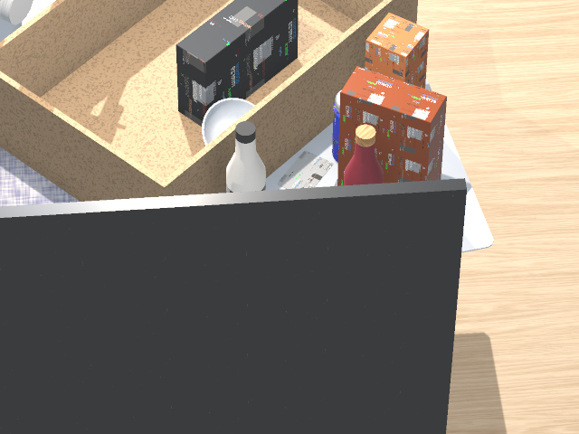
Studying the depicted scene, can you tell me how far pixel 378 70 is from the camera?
4050 mm

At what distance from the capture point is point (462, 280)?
195.94 inches

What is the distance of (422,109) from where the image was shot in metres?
3.868

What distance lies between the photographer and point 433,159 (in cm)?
394.2

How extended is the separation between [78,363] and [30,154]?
0.546 metres

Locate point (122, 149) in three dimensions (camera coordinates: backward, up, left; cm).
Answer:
(-412.5, 10.7, 26.6)

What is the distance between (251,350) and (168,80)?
72.3 centimetres

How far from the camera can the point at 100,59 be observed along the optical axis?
4.258m

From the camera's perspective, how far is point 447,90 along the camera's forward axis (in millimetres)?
5311

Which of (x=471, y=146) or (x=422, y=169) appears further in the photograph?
(x=471, y=146)

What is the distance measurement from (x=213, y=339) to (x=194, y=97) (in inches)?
24.32

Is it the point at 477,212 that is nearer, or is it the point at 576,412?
the point at 477,212

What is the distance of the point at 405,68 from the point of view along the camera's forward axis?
4.013 meters

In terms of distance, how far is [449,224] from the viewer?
11.421 ft

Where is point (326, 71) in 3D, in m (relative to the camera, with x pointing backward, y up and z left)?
(-4.063, 0.228, -0.057)

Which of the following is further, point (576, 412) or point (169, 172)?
point (576, 412)

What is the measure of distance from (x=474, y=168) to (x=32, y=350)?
5.733 ft
